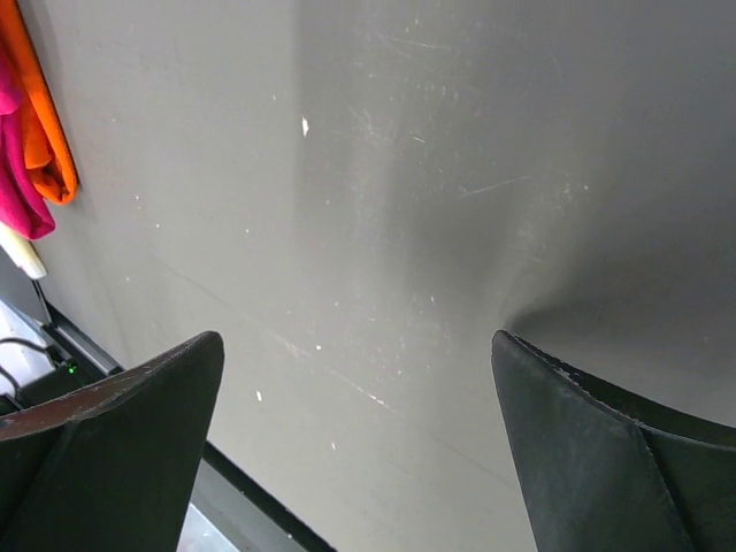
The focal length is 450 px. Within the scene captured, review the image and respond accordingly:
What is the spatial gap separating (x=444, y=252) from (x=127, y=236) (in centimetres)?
24.2

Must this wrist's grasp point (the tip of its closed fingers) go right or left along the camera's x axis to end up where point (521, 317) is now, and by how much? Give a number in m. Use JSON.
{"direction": "right", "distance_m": 0.054}

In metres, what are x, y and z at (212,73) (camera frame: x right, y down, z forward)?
(-0.064, -0.085, 0.183)

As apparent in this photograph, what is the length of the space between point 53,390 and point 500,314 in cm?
53.4

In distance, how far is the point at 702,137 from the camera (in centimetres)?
9.8

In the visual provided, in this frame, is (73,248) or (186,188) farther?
(73,248)

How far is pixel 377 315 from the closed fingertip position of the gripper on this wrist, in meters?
0.04

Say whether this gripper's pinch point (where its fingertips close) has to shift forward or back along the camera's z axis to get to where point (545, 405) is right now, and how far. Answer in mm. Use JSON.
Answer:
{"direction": "back", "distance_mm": 42}

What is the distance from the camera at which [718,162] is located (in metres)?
0.10

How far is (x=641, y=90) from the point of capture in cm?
10.1

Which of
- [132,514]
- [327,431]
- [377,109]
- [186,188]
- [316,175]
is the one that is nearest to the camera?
[132,514]

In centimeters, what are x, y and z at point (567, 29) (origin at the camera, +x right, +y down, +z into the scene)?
(4.7, -5.9, 10.4)

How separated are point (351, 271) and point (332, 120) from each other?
0.06m

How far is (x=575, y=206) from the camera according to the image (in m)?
0.12

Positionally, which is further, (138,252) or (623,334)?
(138,252)

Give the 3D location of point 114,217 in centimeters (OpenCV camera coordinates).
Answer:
(-17.2, -4.2, 30.3)

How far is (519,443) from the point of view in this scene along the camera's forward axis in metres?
0.12

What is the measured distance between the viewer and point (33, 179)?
29.2 centimetres

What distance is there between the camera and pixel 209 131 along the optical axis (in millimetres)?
200

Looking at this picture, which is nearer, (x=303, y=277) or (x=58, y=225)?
(x=303, y=277)

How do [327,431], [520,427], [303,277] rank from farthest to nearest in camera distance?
[327,431] → [303,277] → [520,427]

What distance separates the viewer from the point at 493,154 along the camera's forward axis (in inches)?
5.04

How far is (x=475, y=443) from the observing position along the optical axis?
0.19 m

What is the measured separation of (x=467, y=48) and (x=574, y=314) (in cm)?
8.2

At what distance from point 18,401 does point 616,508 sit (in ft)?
1.94

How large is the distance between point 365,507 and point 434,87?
9.42 inches

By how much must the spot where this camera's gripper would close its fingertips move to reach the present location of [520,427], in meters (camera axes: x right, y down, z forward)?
(0.046, 0.020, -0.025)
